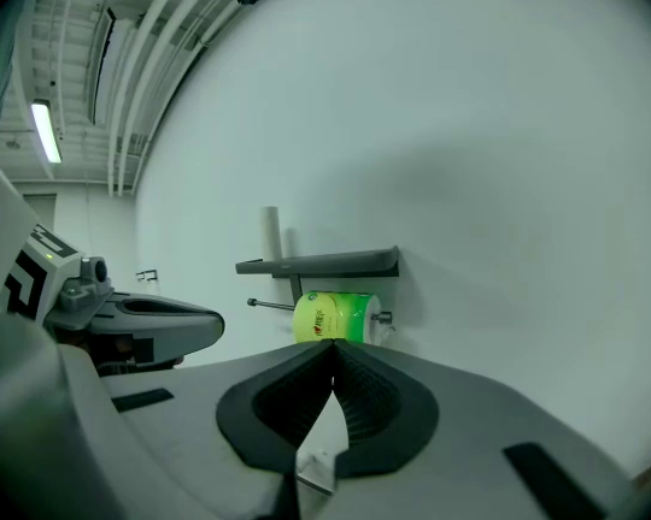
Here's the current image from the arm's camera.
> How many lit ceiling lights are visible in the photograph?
There is one lit ceiling light.
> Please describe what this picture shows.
The picture shows a gripper in the foreground facing a pale wall with a grey shelf, beneath which a roll in green and yellow packaging is held, while other robotic equipment is visible at the left.
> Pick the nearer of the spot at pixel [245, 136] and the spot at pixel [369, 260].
spot at pixel [369, 260]
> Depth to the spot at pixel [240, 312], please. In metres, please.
0.527
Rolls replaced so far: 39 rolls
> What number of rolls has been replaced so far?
So far, 39 rolls have been replaced.
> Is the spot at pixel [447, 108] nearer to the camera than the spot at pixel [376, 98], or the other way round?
spot at pixel [447, 108]
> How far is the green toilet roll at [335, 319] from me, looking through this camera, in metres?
0.219
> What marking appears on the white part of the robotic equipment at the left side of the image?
Black angular, chevron-like stripes
